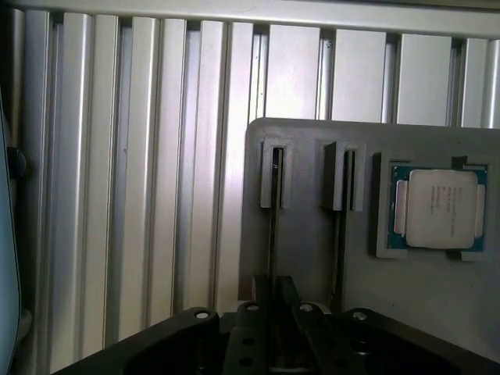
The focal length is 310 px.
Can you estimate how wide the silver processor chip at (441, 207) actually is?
3.8 cm

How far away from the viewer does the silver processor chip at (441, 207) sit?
16.3 cm

